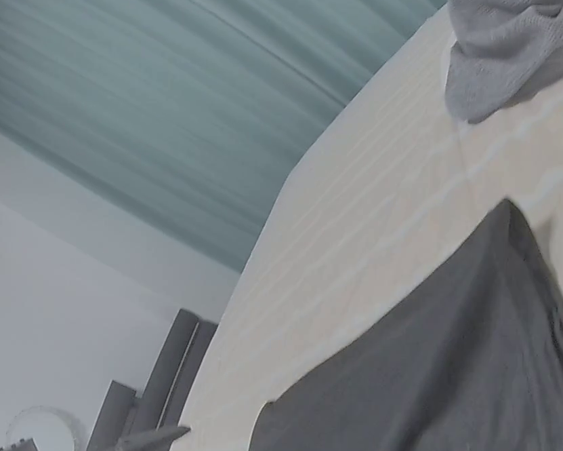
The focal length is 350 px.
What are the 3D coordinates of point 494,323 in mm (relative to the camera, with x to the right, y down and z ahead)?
(94, 43, 133)

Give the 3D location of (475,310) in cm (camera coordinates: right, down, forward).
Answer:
(8.8, 3.8, 14.1)

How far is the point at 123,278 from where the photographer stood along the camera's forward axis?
2.46 meters

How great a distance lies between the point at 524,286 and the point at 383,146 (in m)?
0.43

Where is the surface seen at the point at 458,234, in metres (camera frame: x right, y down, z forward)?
(0.120, 0.004, 0.222)

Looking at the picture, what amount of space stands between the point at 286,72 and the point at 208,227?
1.26 meters

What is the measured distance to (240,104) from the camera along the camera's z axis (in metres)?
1.83

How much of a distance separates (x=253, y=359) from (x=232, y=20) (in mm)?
1527

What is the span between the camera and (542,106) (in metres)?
0.21

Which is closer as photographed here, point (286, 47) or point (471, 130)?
point (471, 130)

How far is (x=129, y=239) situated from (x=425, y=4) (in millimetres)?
2320

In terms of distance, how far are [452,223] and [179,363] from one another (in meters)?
2.38

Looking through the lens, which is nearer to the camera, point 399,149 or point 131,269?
point 399,149

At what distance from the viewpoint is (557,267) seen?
130mm

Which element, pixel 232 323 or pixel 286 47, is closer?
pixel 232 323

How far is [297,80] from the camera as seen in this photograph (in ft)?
5.41

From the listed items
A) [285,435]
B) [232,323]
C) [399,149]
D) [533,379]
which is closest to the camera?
[533,379]

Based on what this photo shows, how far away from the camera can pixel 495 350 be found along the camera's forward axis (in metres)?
0.12

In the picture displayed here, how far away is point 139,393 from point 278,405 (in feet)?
7.44

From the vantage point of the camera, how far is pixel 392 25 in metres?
1.33

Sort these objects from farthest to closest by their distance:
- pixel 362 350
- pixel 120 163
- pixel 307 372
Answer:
1. pixel 120 163
2. pixel 307 372
3. pixel 362 350

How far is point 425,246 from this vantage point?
0.833 ft

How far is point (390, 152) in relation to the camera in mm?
474
